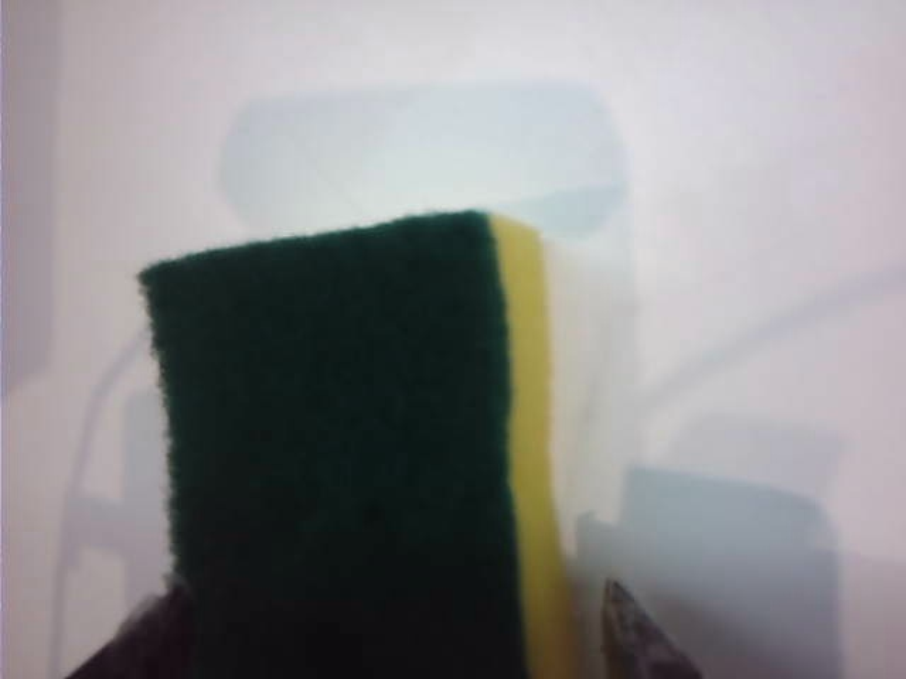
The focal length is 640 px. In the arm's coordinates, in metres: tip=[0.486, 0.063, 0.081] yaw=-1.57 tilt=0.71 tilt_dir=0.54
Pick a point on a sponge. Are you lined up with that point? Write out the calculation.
Sponge: pixel (339, 453)
Spot straight below the gripper: (449, 557)
Offset right in the picture ≈ -0.019 m
Offset up in the picture ≈ 0.017 m
Picture right, in the arm's axes = (cos(yaw), sin(yaw)) = (cos(-1.57), sin(-1.57)) = (0.001, -1.000)
Picture up, in the arm's axes = (-sin(yaw), cos(yaw)) = (1.000, 0.001)
Move = offset right * picture right + offset up * picture up = -0.019 * (0.001, -1.000) + 0.017 * (1.000, 0.001) = (0.017, 0.019) m
Goal = tip + move = (0.486, 0.063) + (0.017, 0.019) = (0.503, 0.082) m
Distance to move = sqrt(0.017^2 + 0.019^2) = 0.025 m
Lined up (within 0.02 m)? 0.025 >= 0.02, so no
